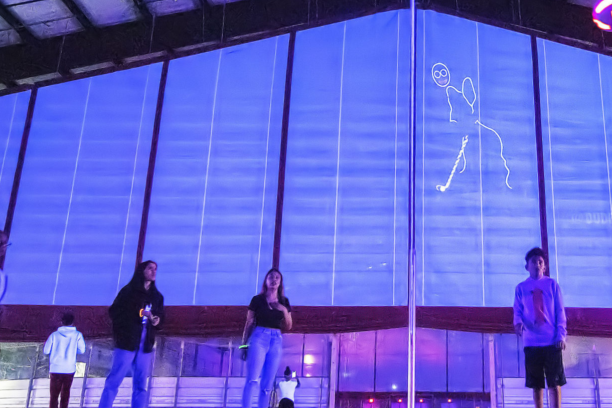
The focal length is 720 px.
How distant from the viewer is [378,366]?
29.7ft

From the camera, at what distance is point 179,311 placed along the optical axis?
9.09 m

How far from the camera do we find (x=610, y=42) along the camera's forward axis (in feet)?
29.6

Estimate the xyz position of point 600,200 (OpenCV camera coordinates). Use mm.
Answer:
(3832, -43, 8914)

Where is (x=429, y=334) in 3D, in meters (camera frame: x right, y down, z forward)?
(1.61, 1.67, 9.21)

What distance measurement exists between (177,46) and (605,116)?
5869mm

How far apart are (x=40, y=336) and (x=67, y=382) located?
2.70 m

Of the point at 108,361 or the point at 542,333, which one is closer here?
the point at 542,333

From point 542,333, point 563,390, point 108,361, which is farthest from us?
point 108,361

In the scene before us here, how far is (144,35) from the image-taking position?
9900 mm

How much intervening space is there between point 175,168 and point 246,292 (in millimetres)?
1940

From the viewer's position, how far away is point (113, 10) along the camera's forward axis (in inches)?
377

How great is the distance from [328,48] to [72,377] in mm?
5444

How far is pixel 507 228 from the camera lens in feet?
29.4

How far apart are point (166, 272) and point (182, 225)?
628 millimetres

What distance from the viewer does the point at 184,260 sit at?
9442mm

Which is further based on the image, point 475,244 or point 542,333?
point 475,244

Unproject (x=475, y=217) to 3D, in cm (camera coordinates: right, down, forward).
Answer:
(218, 18, 901)

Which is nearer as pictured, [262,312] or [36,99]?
[262,312]

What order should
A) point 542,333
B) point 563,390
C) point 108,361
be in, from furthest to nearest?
point 108,361 > point 563,390 > point 542,333

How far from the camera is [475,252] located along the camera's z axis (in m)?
8.91

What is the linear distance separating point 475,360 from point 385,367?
1.14m

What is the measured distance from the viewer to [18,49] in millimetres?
9764
